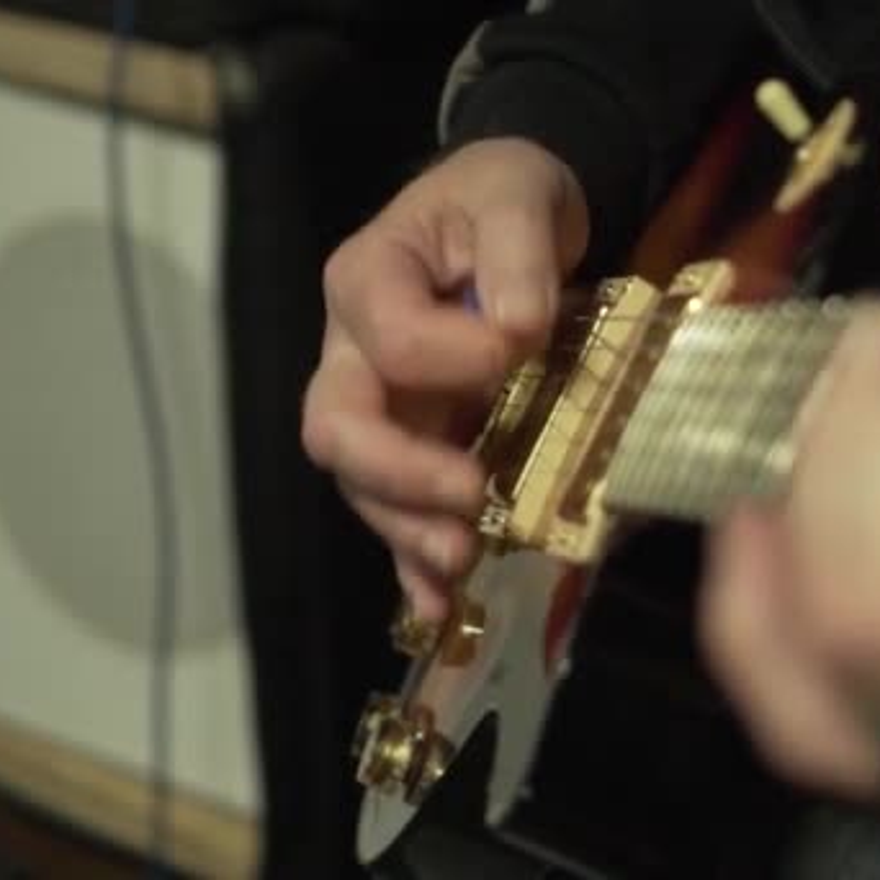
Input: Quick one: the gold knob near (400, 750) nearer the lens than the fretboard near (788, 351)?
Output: No
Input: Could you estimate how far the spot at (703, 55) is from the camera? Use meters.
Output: Roughly 0.696m.
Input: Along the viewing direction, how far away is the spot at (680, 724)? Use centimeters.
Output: Its depth is about 58.4cm.
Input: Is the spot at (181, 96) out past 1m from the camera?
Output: No
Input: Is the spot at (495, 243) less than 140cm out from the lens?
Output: Yes
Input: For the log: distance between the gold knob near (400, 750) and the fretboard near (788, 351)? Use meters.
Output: Around 0.175m, point to point.
